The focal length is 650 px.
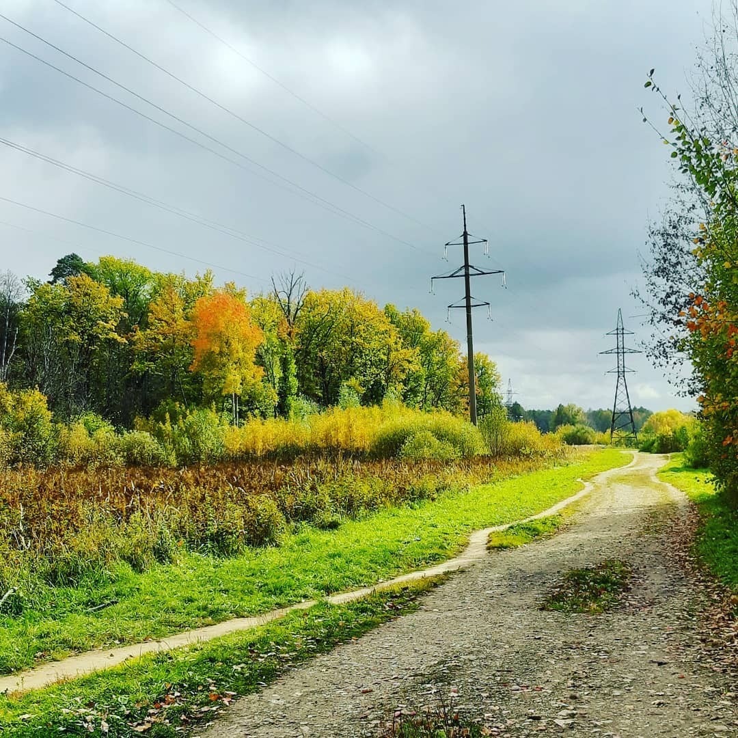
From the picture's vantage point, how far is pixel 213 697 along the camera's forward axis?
21.4 feet

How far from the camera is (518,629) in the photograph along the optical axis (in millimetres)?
8047

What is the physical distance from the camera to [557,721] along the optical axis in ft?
17.9

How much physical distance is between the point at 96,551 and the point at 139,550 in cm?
76

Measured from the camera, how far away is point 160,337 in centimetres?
4769

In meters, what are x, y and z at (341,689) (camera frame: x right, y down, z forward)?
(-0.28, 3.21, 6.53)

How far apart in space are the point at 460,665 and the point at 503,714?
4.18ft

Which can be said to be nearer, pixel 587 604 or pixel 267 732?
pixel 267 732

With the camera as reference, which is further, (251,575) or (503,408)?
(503,408)

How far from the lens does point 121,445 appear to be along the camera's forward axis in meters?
28.2

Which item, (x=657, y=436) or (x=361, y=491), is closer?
(x=361, y=491)

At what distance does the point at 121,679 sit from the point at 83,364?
47.0 m

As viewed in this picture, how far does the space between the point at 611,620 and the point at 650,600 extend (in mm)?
1122

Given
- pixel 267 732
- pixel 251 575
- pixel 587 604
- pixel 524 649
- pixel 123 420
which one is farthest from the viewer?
pixel 123 420

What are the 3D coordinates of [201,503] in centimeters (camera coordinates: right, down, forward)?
(-361, 290, 1410)

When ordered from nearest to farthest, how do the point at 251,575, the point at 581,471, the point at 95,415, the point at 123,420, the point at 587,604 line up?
1. the point at 587,604
2. the point at 251,575
3. the point at 581,471
4. the point at 95,415
5. the point at 123,420

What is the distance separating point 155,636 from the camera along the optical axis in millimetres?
8867

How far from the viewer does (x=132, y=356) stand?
5153cm

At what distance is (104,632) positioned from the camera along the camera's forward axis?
8.86 m

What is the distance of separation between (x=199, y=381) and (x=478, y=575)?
39733 millimetres

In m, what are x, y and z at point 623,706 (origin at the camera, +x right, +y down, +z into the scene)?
(2.21, 2.94, 5.67)

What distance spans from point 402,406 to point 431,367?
2437 centimetres

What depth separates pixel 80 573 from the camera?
10.8 meters
